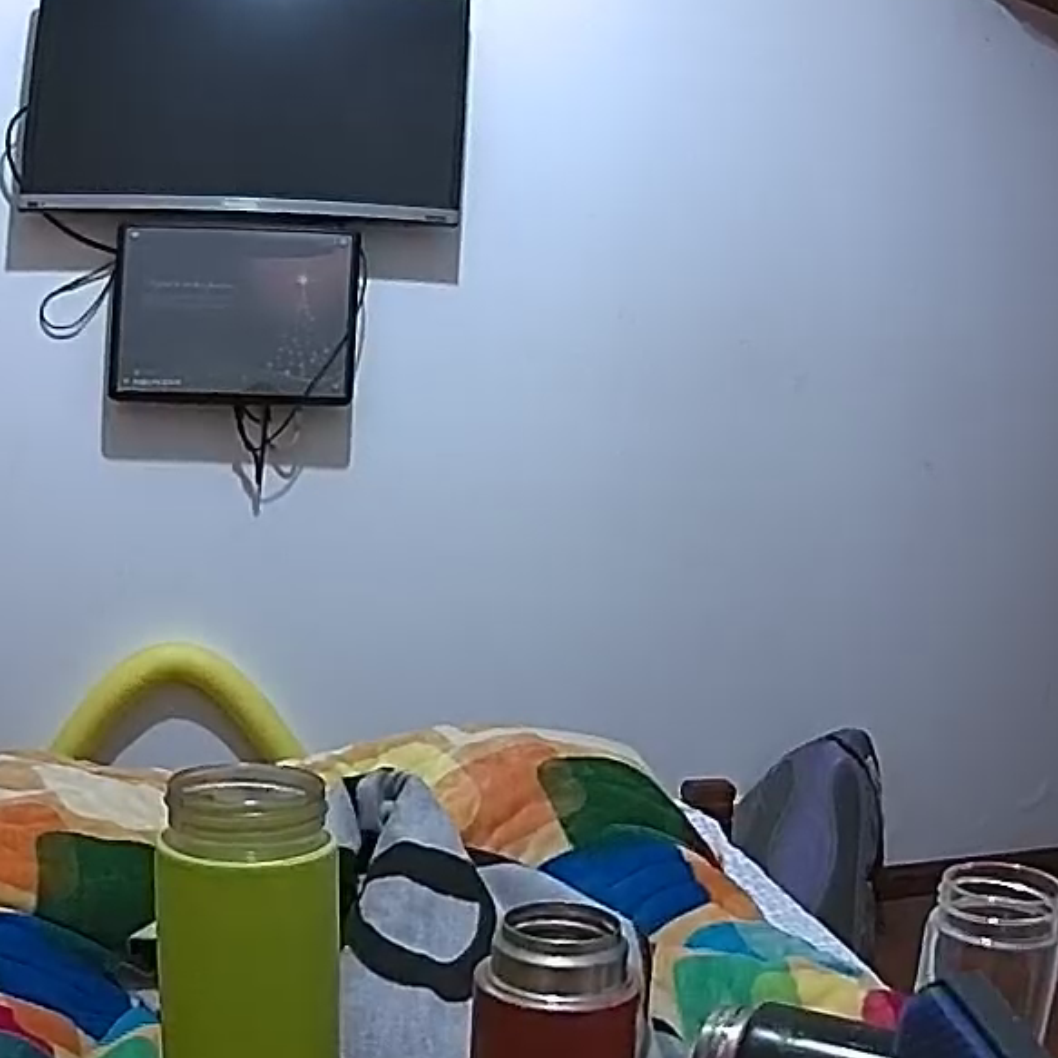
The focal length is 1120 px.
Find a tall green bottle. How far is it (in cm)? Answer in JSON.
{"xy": [249, 922], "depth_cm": 34.4}
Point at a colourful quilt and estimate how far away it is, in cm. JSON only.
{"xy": [28, 899], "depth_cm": 86.5}
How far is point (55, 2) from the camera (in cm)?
155.5
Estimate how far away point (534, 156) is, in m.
1.83
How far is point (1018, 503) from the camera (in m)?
2.18
